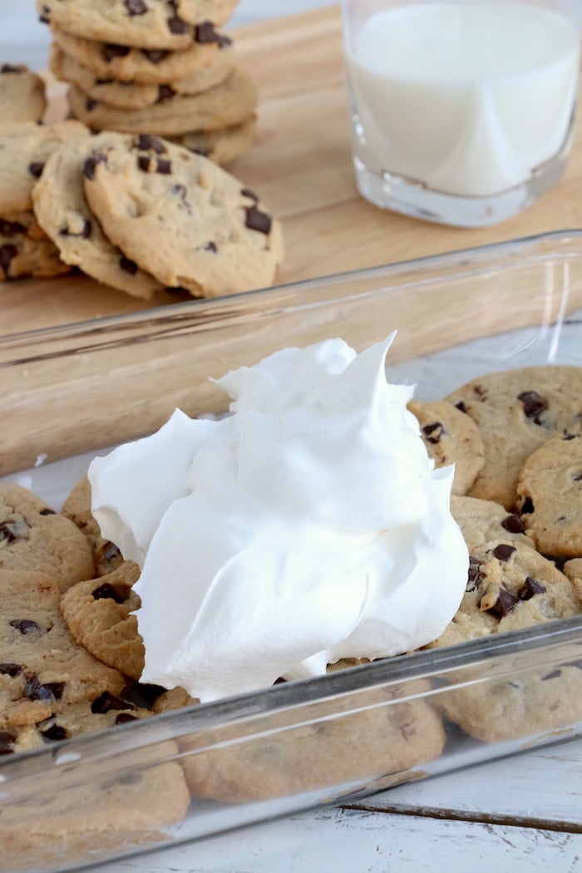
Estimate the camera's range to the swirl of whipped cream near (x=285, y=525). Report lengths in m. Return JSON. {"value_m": 0.462}
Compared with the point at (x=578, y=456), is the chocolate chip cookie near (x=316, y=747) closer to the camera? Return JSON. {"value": true}
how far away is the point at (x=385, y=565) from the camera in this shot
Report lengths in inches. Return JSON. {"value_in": 18.4}
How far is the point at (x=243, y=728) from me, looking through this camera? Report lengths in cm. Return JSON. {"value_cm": 44.0}
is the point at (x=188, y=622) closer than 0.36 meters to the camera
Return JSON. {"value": false}
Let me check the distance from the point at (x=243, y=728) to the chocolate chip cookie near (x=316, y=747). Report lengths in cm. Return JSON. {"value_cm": 2.3}
